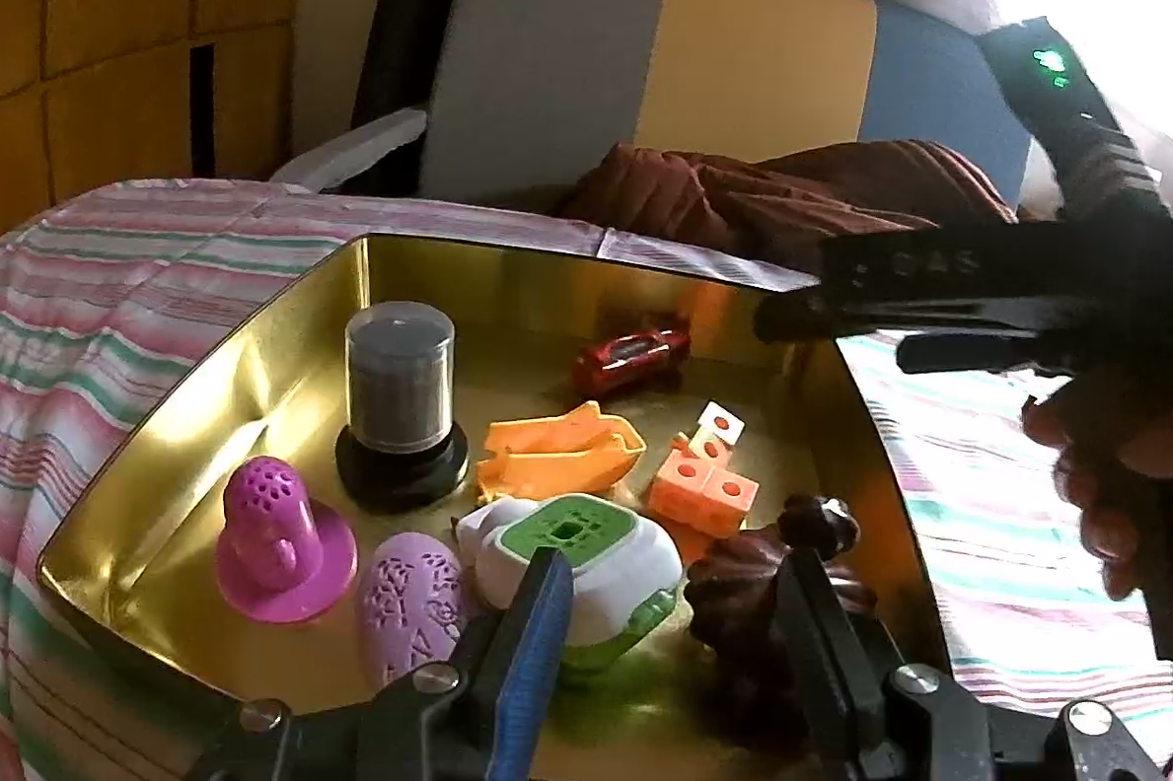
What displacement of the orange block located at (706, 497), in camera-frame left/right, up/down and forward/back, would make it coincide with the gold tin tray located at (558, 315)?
Left by 3.2 in, up by 3.5 in, forward by 4.4 in.
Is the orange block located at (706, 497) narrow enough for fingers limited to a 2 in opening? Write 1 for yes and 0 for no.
1
